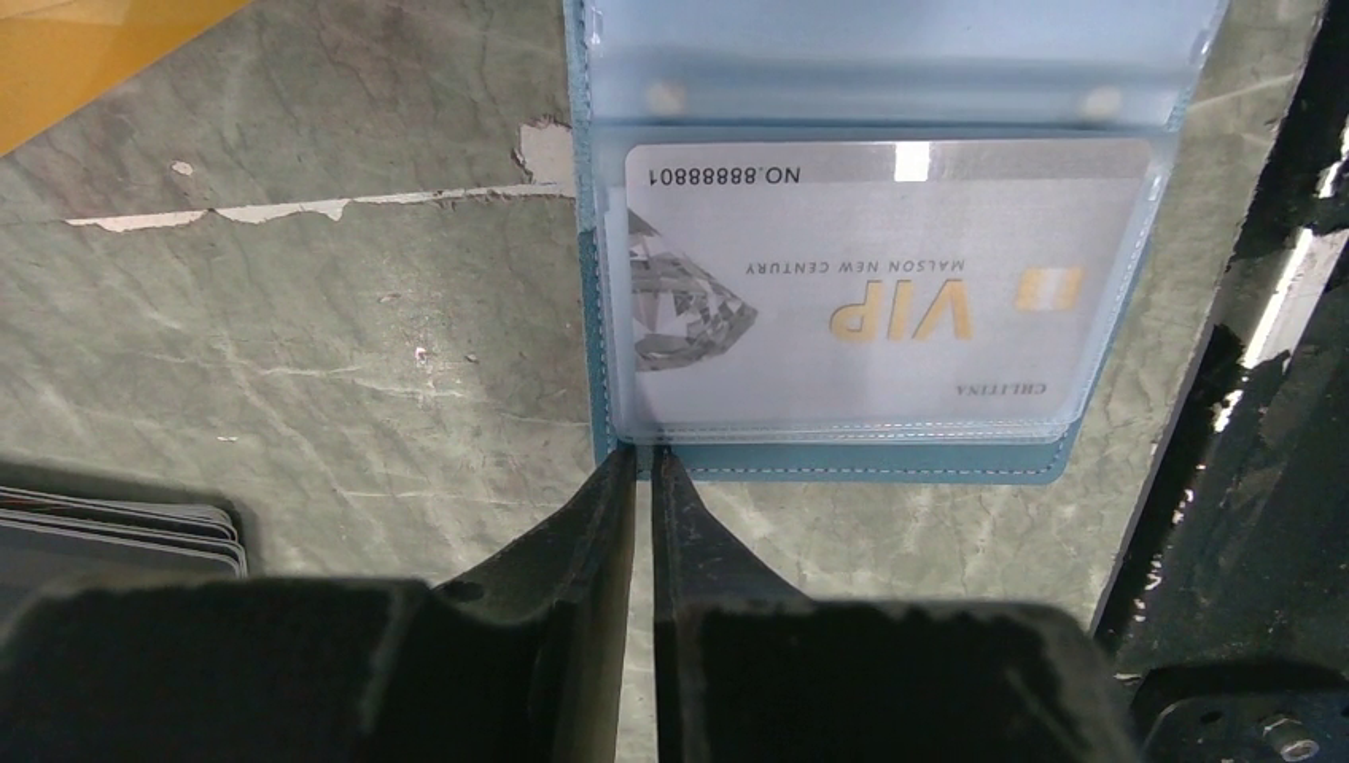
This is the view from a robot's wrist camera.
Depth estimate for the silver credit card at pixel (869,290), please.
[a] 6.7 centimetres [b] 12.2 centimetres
b
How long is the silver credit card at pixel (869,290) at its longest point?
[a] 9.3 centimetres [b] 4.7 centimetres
a
